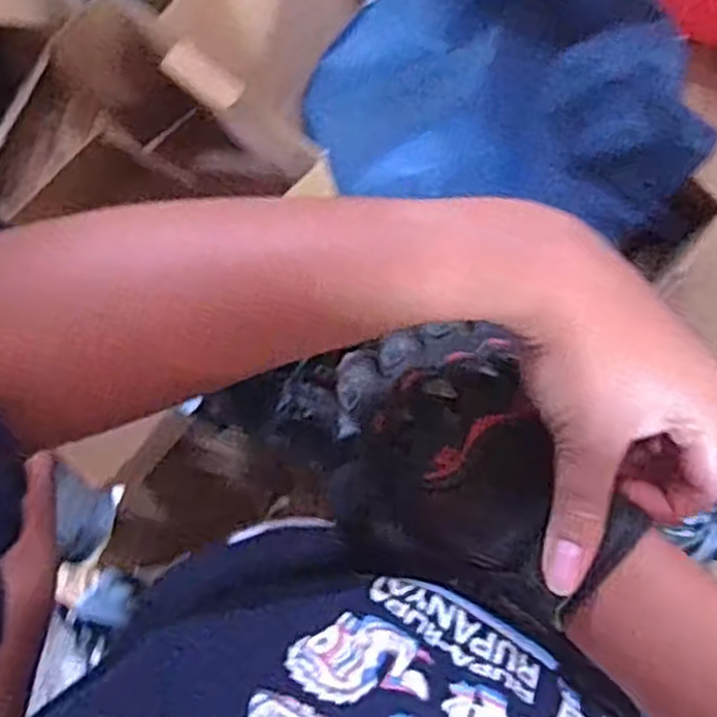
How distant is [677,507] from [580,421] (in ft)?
0.257

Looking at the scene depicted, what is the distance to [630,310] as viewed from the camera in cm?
30.3

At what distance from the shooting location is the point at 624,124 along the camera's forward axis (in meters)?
0.739

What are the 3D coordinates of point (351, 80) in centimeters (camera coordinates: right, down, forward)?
(-0.6, -25.9, 71.1)

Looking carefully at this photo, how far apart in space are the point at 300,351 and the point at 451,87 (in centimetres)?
49.7

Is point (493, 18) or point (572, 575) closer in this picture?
point (572, 575)

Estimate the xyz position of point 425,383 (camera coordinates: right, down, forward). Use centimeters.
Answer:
(3.3, 1.1, 37.9)

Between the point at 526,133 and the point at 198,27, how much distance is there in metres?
0.336

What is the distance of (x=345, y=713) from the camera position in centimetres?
29.1

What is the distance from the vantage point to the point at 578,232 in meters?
0.305

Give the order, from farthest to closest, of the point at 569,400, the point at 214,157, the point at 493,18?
the point at 214,157 > the point at 493,18 > the point at 569,400

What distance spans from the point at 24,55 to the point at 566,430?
800 millimetres

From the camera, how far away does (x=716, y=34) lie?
2.864 feet

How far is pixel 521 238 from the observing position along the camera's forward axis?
11.82 inches

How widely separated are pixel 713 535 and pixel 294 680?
0.481 meters

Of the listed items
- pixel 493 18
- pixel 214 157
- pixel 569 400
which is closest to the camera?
pixel 569 400

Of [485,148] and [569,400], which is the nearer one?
[569,400]

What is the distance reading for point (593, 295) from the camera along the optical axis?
30.0 centimetres

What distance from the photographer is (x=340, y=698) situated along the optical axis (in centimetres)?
29.7

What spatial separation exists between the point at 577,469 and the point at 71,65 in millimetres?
634

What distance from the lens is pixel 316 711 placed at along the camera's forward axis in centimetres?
28.5

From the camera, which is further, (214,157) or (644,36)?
(214,157)

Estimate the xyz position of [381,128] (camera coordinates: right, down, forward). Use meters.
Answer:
(0.022, -0.220, 0.728)
